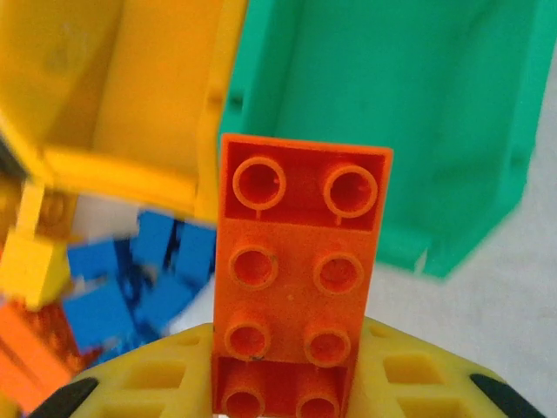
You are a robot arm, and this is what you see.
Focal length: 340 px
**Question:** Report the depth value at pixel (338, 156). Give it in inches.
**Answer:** 2.4 in

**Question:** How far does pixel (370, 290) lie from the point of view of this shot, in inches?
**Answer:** 8.3 in

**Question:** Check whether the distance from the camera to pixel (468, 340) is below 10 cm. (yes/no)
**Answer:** no

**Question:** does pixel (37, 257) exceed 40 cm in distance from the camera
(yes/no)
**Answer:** no

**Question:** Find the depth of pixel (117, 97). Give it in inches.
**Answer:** 8.9 in

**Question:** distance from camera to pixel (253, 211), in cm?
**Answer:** 6.4 cm

